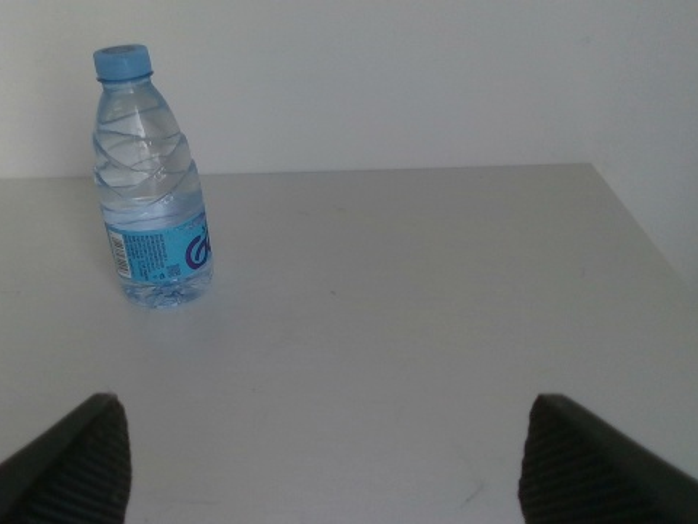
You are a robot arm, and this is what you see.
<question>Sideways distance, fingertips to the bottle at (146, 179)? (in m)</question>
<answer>Best guess: 0.093m to the left.</answer>
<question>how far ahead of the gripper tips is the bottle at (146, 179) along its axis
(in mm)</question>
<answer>The bottle at (146, 179): 277mm.</answer>
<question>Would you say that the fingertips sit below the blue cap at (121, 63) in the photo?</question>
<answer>Yes.</answer>
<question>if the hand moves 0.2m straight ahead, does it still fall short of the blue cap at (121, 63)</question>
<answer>yes</answer>
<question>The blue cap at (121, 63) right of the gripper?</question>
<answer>no</answer>
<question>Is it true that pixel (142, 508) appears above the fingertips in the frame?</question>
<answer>No.</answer>
